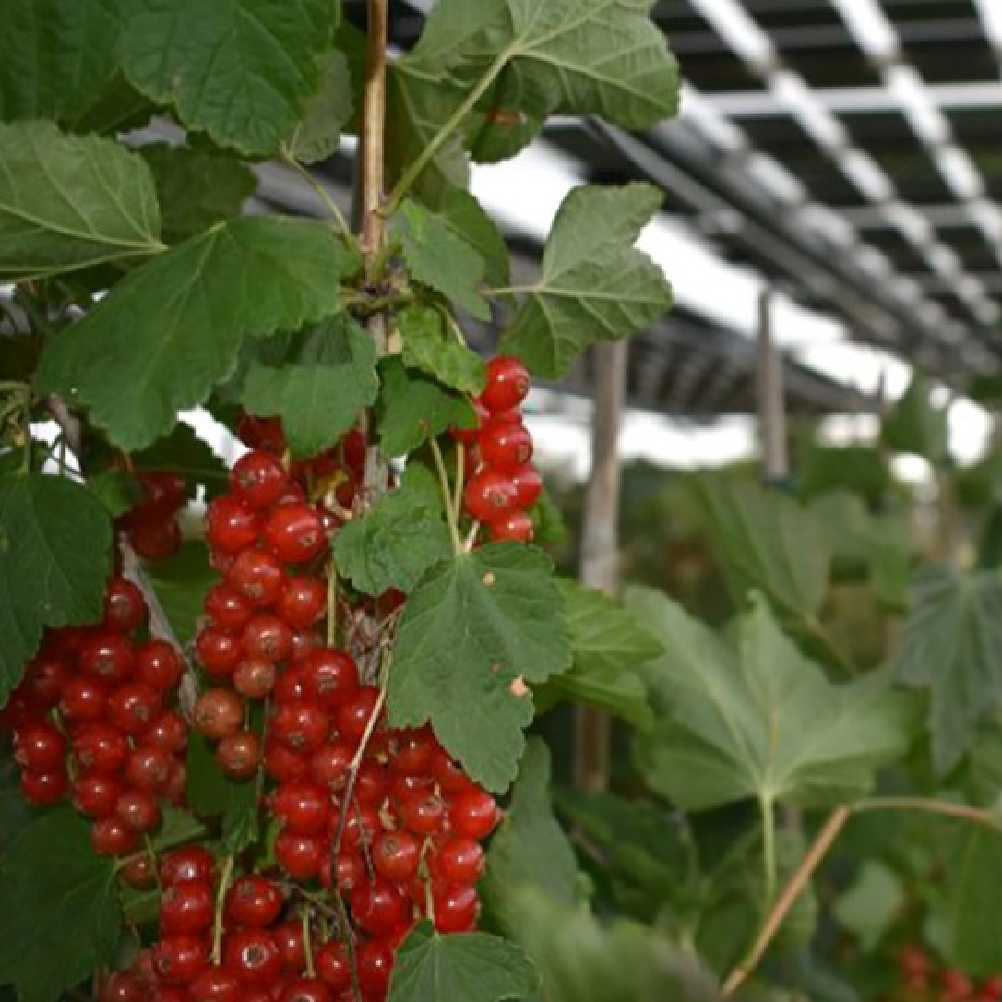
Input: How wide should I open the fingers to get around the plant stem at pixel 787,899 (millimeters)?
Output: 5 mm.
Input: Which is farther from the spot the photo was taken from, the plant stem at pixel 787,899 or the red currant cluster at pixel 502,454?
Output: The plant stem.
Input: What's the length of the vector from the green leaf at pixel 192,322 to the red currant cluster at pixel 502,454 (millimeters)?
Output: 88 mm.
